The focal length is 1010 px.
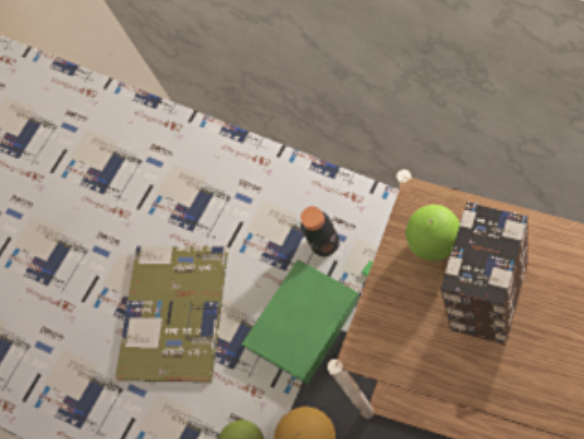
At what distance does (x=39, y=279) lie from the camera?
1526mm

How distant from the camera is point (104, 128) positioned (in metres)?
1.60

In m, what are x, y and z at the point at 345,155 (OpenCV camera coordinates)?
(0.118, -0.141, 2.233)

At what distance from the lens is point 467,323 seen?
105.0 centimetres

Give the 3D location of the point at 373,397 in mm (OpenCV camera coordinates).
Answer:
(108, 237, 1347)

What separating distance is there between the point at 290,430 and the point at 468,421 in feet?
0.76

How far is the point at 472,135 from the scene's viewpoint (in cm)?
180.9

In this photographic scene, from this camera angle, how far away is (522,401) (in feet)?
3.46

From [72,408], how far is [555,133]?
0.86 m

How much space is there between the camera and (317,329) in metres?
1.38

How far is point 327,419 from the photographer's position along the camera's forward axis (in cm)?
130.6

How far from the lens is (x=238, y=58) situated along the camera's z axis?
202.1cm

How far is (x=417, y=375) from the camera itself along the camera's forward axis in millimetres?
1091

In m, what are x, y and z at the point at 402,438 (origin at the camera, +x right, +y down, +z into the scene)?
(0.145, 0.288, 1.326)
